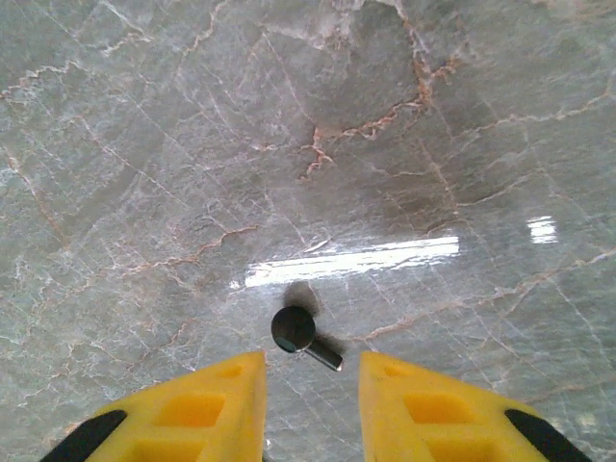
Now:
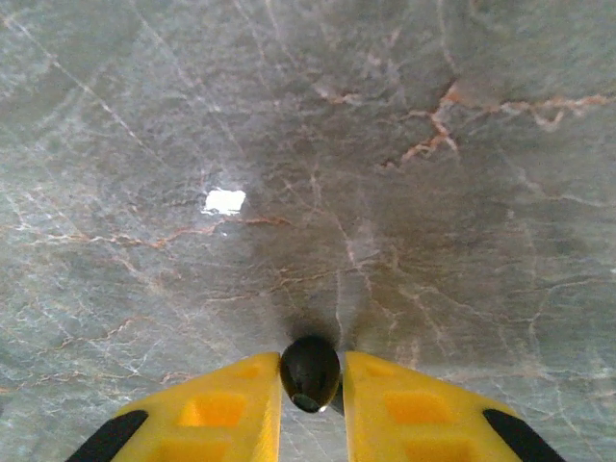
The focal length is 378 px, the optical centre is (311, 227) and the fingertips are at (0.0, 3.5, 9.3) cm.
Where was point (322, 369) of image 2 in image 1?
[296, 324]
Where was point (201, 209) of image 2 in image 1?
[212, 229]
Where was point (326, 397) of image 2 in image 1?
[304, 343]
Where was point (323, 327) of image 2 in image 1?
[302, 298]
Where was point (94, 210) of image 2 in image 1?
[153, 244]
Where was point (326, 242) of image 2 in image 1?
[286, 234]
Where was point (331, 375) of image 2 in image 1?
[305, 329]
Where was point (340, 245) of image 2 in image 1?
[294, 234]
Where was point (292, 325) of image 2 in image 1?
[284, 302]
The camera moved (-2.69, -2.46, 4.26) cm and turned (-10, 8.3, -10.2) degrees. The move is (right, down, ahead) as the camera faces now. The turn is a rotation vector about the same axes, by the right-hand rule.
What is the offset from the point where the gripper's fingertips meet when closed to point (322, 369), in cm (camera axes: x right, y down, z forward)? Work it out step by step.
In image 1: (296, 324)
Lens distortion: small
With the camera's turn undone = (296, 324) rotated by (10, -8.3, 10.2) degrees = (231, 248)
Disparity in y = 248 - 369 = -121 px
Pixels from centre = 248 - 227 = 21 px
Depth = (focal length · move down - pixels from centre · move ahead) / disparity = (378 · (-2.46) - 21 · 4.26) / (-121) = (-929.88 - 89.46) / (-121) = -1019.34 / (-121) = 8.4 cm
Right of the camera = (x - centre x) · depth / focal length = (322 - 311) · 8.4 / 378 = 0.2 cm
Down from the camera = (y - centre y) · depth / focal length = (369 - 227) · 8.4 / 378 = 3.2 cm
From the fingertips = (right, down, depth) - fingertips = (0.2, 3.2, 8.4) - (0.0, 3.5, 9.3) = (0.2, -0.3, -0.9) cm
Would the fingertips close on that exact spot? yes
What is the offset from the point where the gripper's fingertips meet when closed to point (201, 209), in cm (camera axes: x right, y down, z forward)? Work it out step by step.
In image 1: (212, 229)
Lens distortion: small
With the camera's turn undone = (212, 229) rotated by (10, -8.3, 10.2) degrees = (156, 137)
Disparity in y = 137 - 209 = -72 px
Pixels from centre = 137 - 227 = -90 px
Depth = (focal length · move down - pixels from centre · move ahead) / disparity = (378 · (-2.46) - (-90) · 4.26) / (-72) = (-929.88 - (-383.4)) / (-72) = -546.48 / (-72) = 7.6 cm
Right of the camera = (x - centre x) · depth / focal length = (201 - 311) · 7.6 / 378 = -2.2 cm
Down from the camera = (y - centre y) · depth / focal length = (209 - 227) · 7.6 / 378 = -0.4 cm
From the fingertips = (right, down, depth) - fingertips = (-2.2, -0.4, 7.6) - (0.0, 3.5, 9.3) = (-2.2, -3.9, -1.7) cm
Would the fingertips close on that exact spot? no
